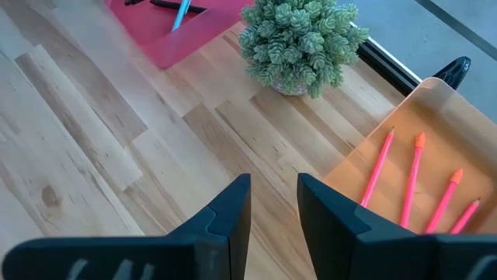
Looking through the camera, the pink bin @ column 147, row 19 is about 16.3 inches away.
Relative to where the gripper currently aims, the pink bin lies 7.3 inches to the left and 3.8 inches up.
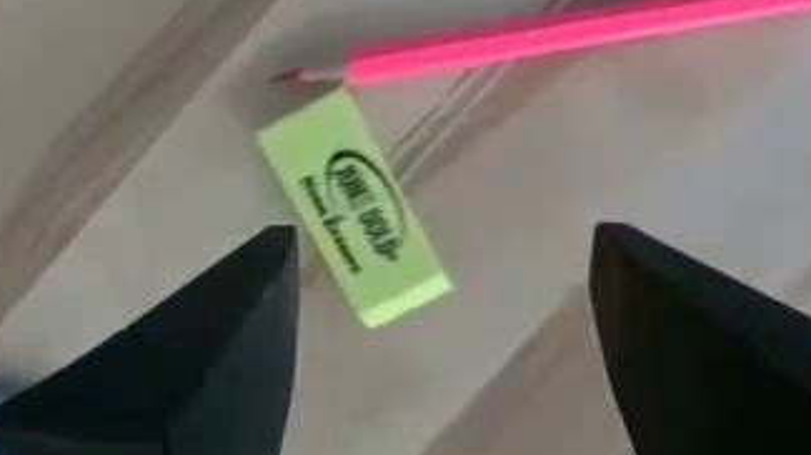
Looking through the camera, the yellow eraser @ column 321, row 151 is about 6.3 inches away.
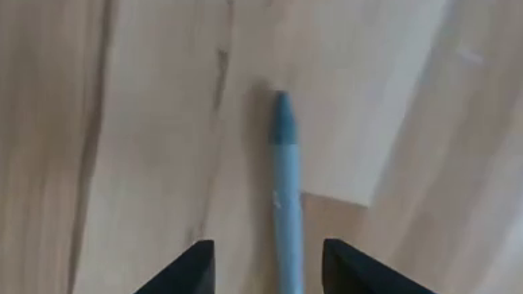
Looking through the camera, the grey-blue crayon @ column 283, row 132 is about 5.2 inches away.
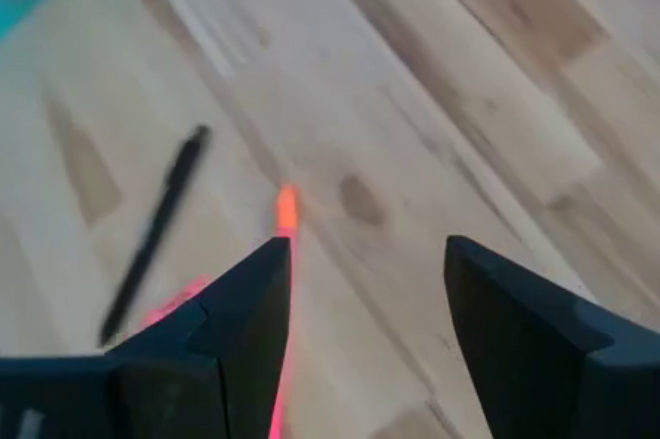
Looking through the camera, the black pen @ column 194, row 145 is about 11.4 inches away.
